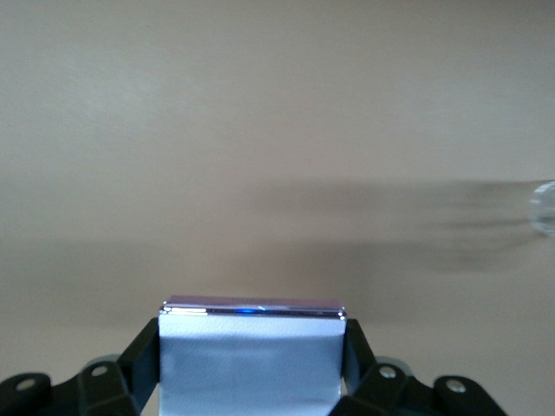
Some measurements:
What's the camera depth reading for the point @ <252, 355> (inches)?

5.2

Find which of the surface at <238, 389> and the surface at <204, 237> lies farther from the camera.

surface at <204, 237>

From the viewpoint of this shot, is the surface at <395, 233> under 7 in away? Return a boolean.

False

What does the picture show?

A wrist or gripper camera view of a plain pale surface, with black gripper parts around a silvery block at the bottom and a clear, shiny object partly in view at the right edge.

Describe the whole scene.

A plain, pale beige-grey surface fills most of the view, with soft shadows stretching across it. At the bottom, black jointed gripper parts with silver screws sit on either side of a smooth silvery block with a shiny top edge. A clear, rounded object is cut off by the right edge of the photo.

